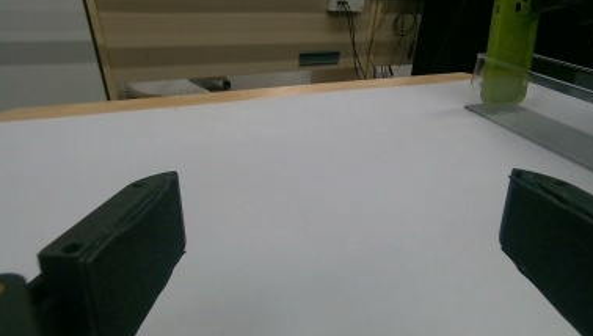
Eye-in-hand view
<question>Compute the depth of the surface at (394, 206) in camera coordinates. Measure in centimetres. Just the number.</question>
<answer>26.7</answer>
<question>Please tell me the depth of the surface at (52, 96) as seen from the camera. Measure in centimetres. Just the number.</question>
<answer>125.4</answer>
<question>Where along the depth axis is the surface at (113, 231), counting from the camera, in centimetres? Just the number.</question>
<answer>6.7</answer>
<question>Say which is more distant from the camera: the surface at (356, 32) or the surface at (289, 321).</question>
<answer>surface at (356, 32)</answer>
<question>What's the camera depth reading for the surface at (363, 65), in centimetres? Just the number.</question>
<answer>172.6</answer>
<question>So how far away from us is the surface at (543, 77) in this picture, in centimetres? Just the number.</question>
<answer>36.5</answer>
